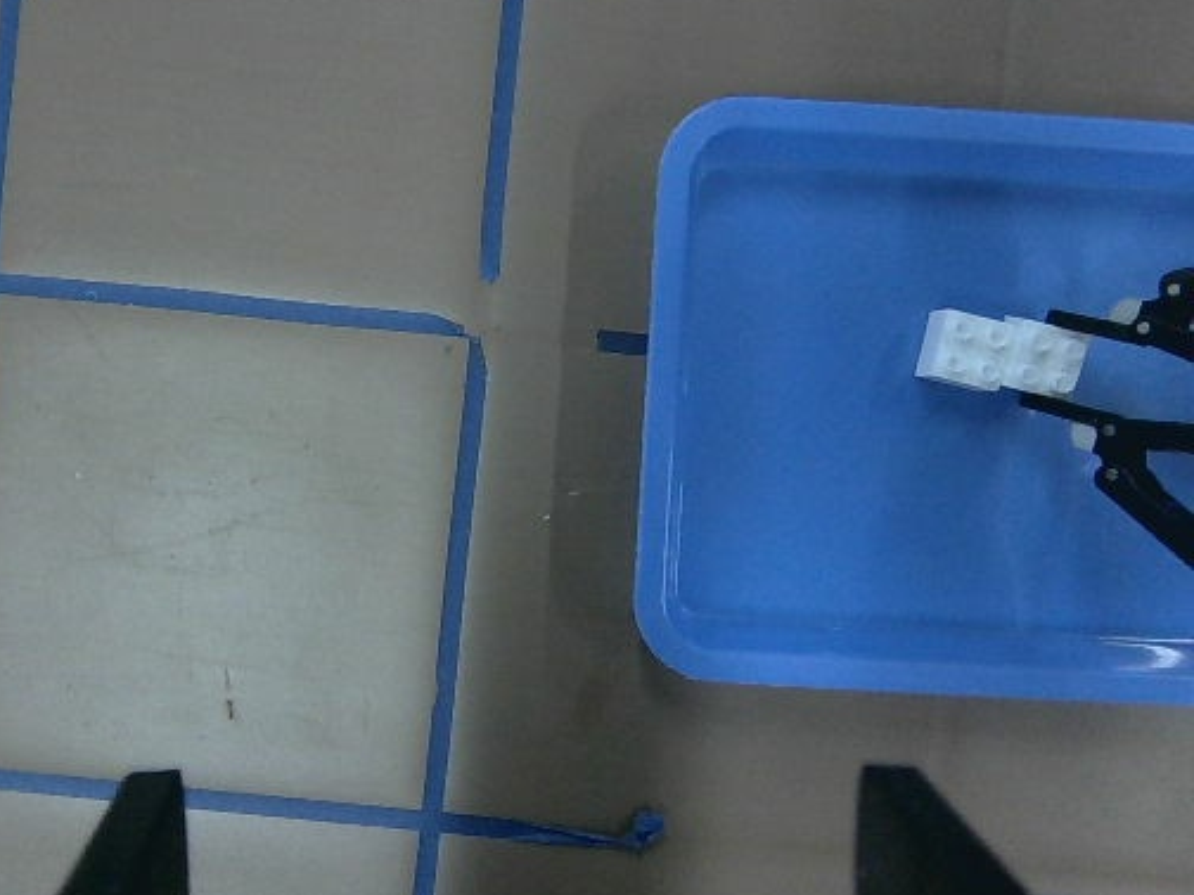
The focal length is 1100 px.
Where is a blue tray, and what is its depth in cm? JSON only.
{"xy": [858, 524], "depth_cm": 52.5}
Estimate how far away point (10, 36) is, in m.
0.524
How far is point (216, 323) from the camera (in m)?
0.525
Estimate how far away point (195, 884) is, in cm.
52.8
